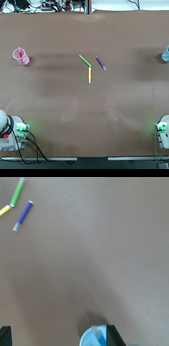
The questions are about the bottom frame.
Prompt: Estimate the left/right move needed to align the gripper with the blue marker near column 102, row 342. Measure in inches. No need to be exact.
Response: 4 inches to the right

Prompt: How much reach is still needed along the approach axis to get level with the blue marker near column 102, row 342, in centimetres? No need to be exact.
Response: 19 centimetres

